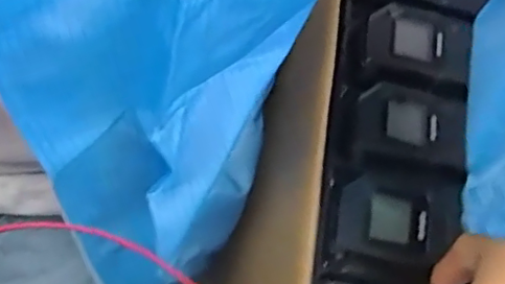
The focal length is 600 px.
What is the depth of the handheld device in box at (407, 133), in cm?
42.6
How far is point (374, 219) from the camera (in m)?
0.391
